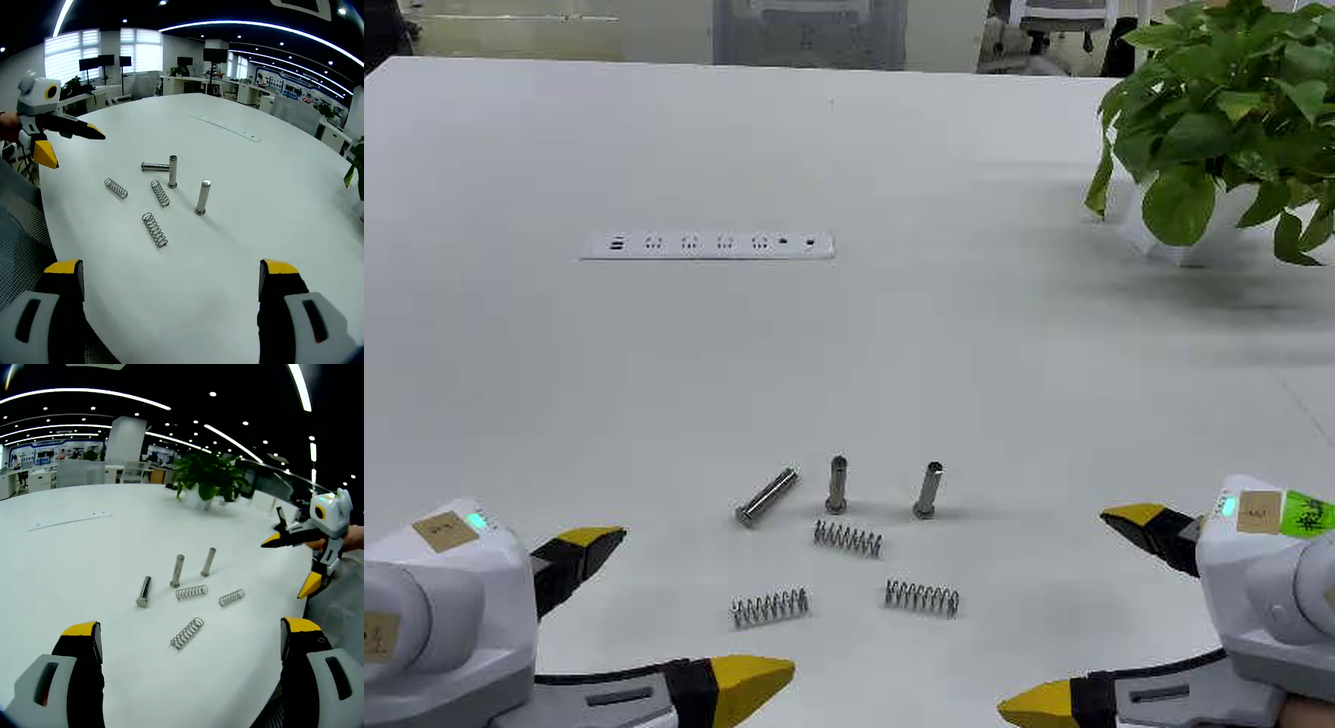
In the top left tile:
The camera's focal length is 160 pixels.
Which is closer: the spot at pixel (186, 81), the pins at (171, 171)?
pins at (171, 171)
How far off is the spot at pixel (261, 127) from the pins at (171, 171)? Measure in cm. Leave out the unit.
55.7
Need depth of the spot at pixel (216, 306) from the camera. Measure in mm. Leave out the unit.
138
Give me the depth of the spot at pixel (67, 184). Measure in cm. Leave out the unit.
27.1
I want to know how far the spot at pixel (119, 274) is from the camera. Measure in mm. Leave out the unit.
159
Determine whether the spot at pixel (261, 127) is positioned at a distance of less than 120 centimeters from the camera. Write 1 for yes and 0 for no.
1
